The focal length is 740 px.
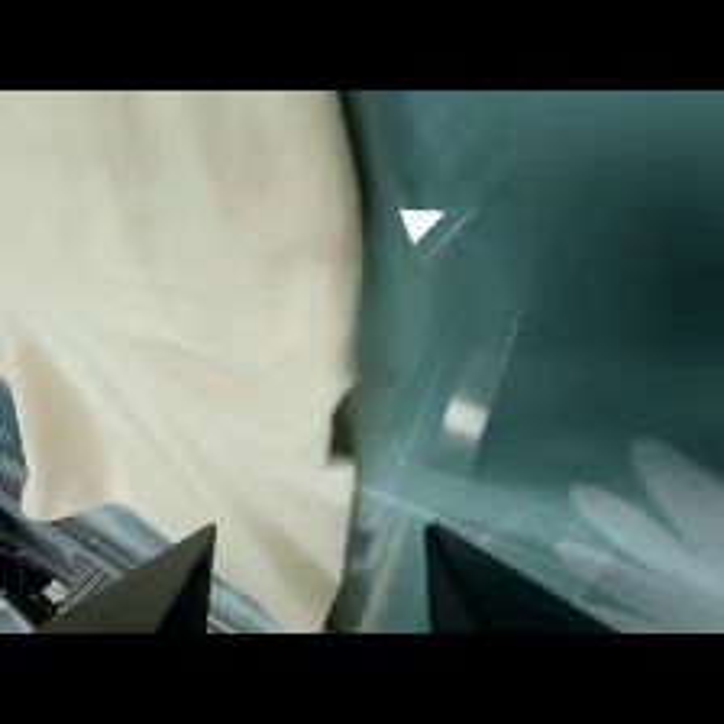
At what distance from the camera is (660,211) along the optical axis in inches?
4.35

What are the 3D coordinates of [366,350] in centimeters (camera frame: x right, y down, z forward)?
(1.3, -1.3, 18.0)

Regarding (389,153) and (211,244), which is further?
(211,244)

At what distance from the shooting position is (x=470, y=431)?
17.9 cm

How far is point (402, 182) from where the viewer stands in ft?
0.447

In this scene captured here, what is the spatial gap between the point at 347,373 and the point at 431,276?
0.045m

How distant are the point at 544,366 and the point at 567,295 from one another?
2.0 cm

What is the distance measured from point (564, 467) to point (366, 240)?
0.067 metres

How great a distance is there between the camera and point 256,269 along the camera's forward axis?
176 mm

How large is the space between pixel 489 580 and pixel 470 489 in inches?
1.68

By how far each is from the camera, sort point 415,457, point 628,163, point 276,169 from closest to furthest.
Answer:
point 628,163, point 276,169, point 415,457

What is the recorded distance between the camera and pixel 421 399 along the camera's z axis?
0.181m

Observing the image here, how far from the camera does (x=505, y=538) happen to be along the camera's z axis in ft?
0.661

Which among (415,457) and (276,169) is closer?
(276,169)

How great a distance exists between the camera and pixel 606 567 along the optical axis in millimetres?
182

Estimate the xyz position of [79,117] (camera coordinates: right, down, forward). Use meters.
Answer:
(-0.057, -0.069, 0.180)

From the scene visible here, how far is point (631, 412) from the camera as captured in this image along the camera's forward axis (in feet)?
0.468

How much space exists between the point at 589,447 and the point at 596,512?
21mm

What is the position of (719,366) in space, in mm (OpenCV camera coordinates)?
(68, -6, 124)

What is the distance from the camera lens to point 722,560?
0.156m

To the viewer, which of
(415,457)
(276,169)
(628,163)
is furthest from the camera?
(415,457)

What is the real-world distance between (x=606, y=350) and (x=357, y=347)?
62 millimetres

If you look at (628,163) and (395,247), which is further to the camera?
(395,247)
